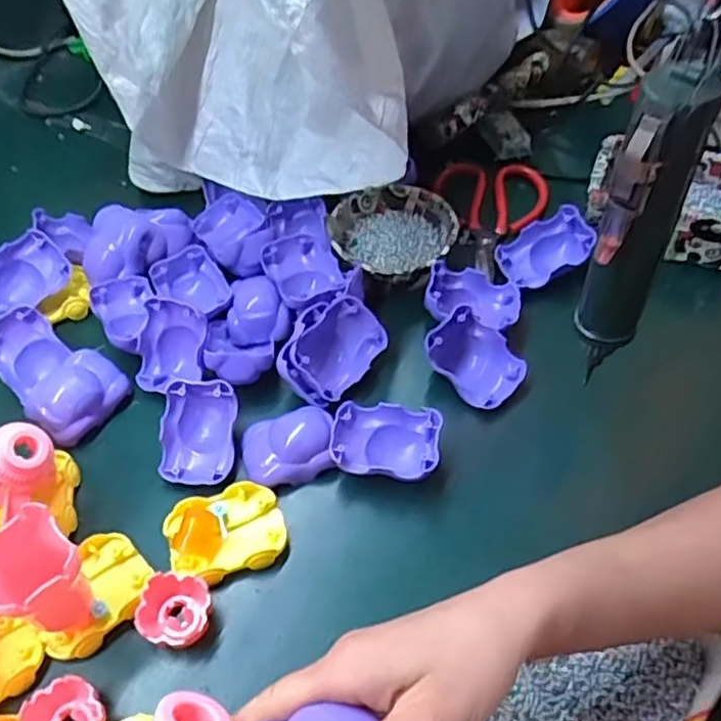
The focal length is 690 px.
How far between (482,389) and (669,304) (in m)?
0.213

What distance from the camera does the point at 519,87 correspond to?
2.670ft

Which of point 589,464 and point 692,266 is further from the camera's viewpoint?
point 692,266

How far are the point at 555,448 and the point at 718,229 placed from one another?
0.781 ft

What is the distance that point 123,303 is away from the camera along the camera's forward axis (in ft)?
2.039

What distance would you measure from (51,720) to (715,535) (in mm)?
403

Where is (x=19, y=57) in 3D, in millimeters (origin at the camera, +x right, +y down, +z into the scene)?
(-452, -398, 917)

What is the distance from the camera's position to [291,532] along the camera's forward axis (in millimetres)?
503

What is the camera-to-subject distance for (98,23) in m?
0.563

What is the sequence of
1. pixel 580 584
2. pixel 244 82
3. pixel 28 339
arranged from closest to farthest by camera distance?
pixel 580 584, pixel 28 339, pixel 244 82

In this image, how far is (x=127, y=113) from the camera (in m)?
0.615

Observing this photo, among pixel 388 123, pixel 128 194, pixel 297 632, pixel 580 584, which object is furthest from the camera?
pixel 128 194

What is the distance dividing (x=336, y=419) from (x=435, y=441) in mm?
77

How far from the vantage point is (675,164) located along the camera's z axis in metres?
0.377

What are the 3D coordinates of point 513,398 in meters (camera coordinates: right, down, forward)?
(0.125, 0.033, 0.577)

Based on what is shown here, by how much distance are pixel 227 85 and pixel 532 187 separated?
32.9 centimetres

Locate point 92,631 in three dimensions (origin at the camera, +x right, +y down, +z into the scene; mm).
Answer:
(-180, 182, 438)

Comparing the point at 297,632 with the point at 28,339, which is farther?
the point at 28,339

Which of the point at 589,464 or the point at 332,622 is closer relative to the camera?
the point at 332,622

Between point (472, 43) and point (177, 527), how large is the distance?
571mm

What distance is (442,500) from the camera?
530mm

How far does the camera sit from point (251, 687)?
0.435 metres

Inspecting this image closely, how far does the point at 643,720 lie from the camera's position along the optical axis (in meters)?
0.403
